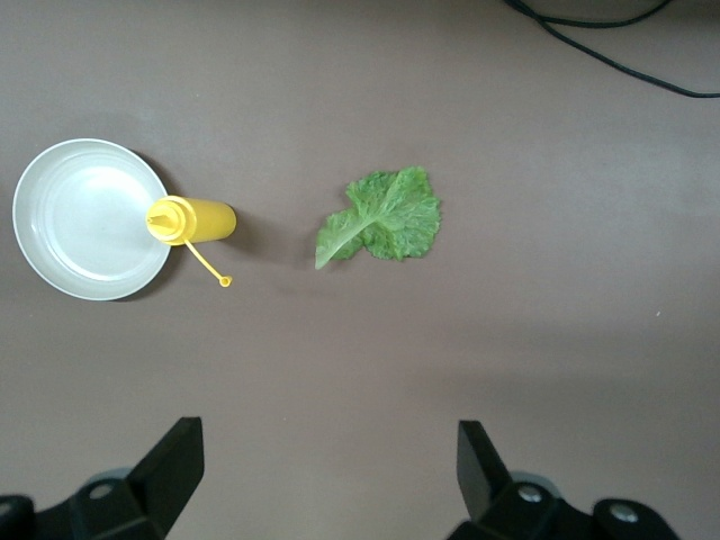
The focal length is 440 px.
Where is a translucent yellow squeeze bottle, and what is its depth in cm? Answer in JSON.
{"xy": [178, 219], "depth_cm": 40.2}
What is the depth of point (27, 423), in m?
0.593
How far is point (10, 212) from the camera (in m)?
0.555
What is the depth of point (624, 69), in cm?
52.3
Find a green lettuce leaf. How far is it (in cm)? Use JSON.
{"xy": [390, 219], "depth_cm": 53.2}
